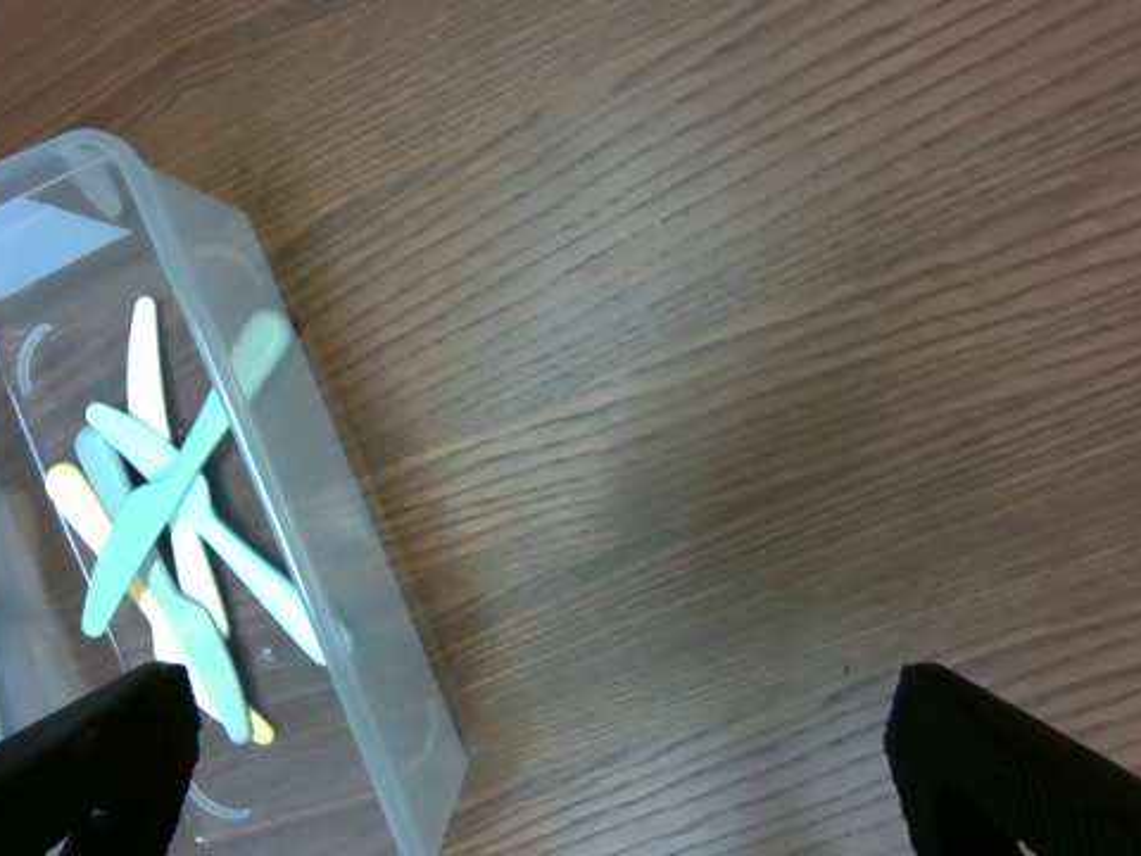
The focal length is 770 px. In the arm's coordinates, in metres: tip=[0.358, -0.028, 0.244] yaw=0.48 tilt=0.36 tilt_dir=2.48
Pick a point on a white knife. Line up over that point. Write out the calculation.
White knife: pixel (143, 355)
Going straight down, the gripper lands at: (622, 445)
Offset right in the image: about -0.231 m
Offset up in the image: about 0.039 m
Image right, in the arm's axes = (cos(yaw), sin(yaw)) = (cos(0.48), sin(0.48)) = (0.887, 0.462)
Image up, in the arm's axes = (-sin(yaw), cos(yaw)) = (-0.462, 0.887)
Move = offset right * image right + offset up * image up = -0.231 * (0.887, 0.462) + 0.039 * (-0.462, 0.887) = (-0.223, -0.072) m
Target = tip + move = (0.358, -0.028) + (-0.223, -0.072) = (0.135, -0.100) m
Length of the move = sqrt((-0.223)^2 + (-0.072)^2) = 0.234 m
Already lined up (within 0.02 m)? 0.234 >= 0.02, so no
